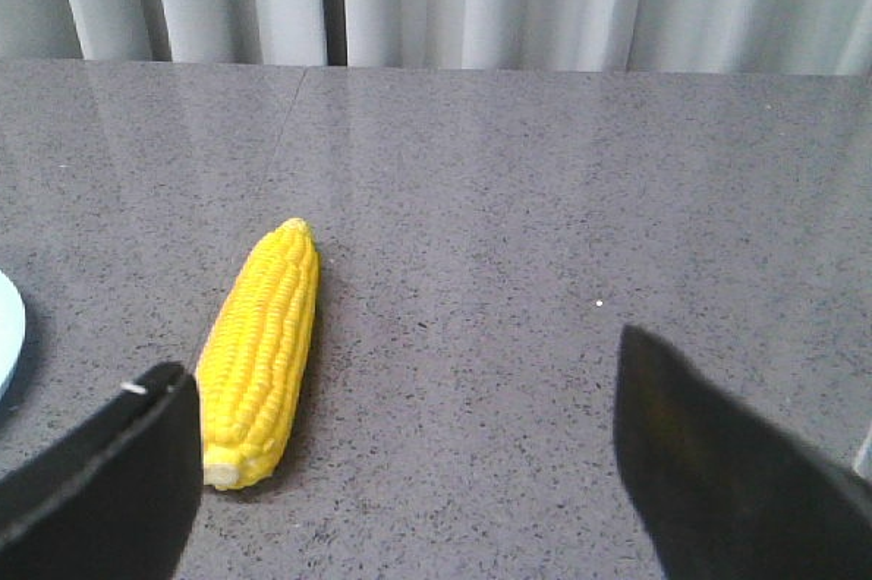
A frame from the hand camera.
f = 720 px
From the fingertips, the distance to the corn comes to 22 centimeters.
